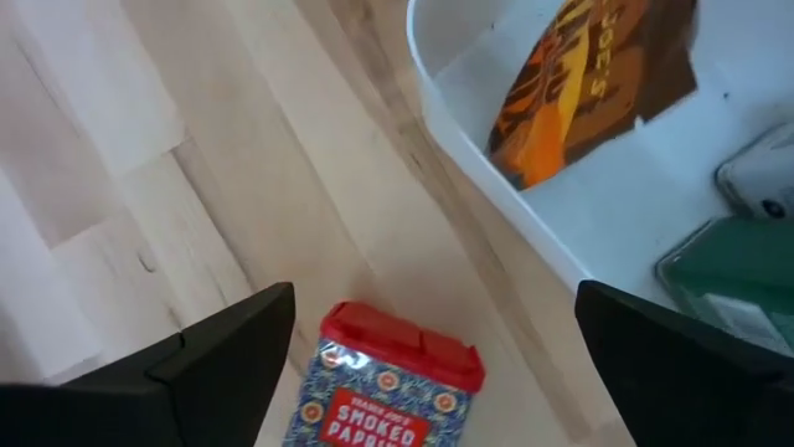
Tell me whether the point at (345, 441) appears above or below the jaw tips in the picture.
The point at (345, 441) appears below the jaw tips in the picture.
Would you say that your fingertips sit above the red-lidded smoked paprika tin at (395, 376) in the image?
Yes.
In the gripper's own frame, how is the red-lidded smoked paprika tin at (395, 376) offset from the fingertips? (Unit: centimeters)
It's 1.2 centimetres left, 4.6 centimetres down and 2.3 centimetres forward in the gripper's frame.
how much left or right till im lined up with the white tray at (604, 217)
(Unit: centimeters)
Close to 8.6 centimetres right.
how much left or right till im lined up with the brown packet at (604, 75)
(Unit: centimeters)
Close to 3.8 centimetres right.
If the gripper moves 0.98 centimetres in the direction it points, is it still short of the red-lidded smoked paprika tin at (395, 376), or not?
Yes
